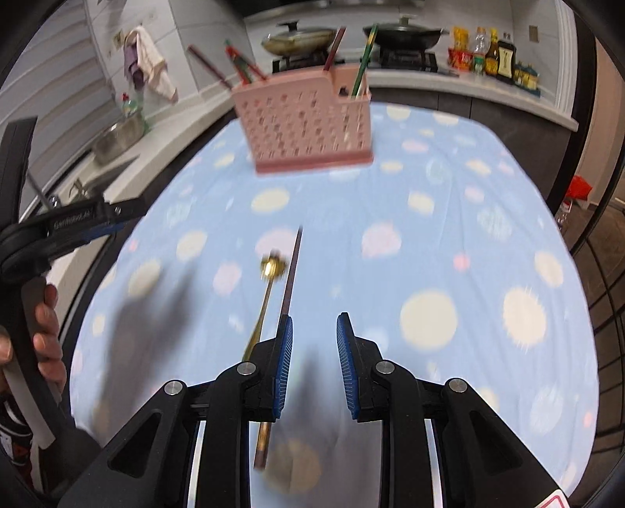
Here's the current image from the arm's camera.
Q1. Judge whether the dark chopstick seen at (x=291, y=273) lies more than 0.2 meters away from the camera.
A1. Yes

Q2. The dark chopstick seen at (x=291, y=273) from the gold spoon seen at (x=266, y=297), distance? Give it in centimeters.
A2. 3.5 centimeters

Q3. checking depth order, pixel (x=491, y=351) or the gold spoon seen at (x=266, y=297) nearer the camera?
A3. Pixel (x=491, y=351)

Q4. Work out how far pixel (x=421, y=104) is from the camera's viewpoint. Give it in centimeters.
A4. 59.8 centimeters

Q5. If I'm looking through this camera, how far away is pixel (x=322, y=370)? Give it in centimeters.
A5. 17.6 centimeters

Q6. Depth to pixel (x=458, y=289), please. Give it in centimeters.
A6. 19.5 centimeters

